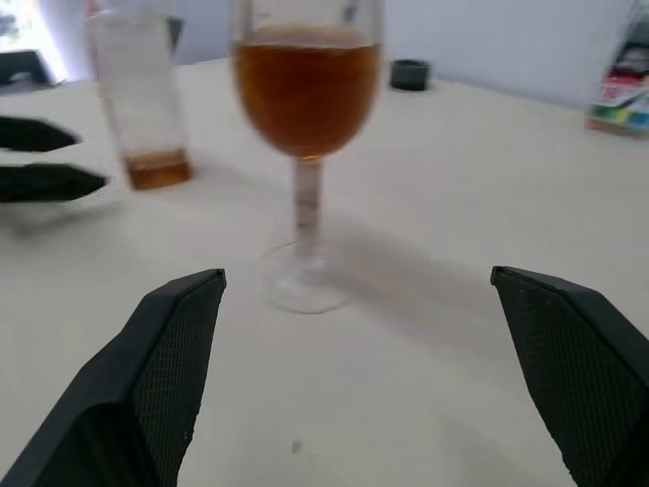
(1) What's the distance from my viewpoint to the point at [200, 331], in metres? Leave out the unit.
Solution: 0.084
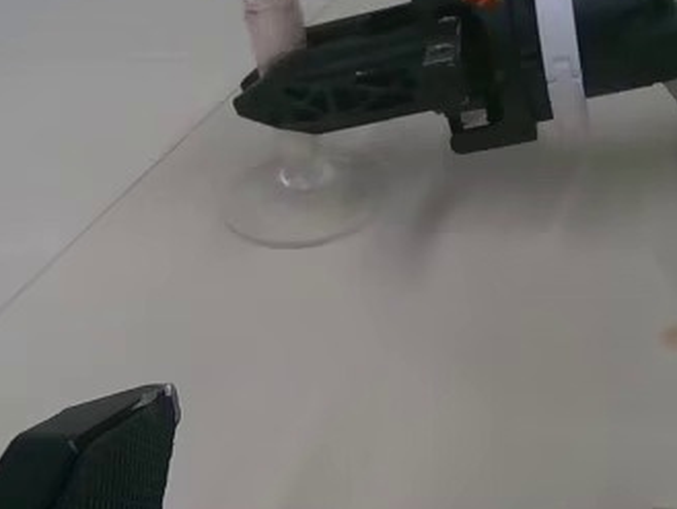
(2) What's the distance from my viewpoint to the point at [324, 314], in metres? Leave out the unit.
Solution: 0.257
